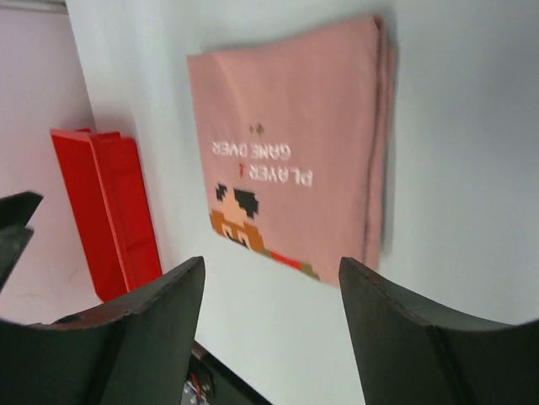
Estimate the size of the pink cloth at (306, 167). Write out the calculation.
Actual size ≈ 21.6 cm
Opposite edges: (288, 40), (323, 281)
Apparent size = sqrt((323 - 288)^2 + (281 - 40)^2) = 244 px
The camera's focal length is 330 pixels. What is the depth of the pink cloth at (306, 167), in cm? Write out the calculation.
Depth = focal length * actual size / apparent size = 330 * 21.6 / 244 = 29.2 cm
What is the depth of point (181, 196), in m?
0.53
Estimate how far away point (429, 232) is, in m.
0.26
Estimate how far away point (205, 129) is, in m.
0.38
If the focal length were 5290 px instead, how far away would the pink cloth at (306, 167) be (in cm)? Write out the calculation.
Depth = focal length * actual size / apparent size = 5290 * 21.6 / 244 = 468.3 cm
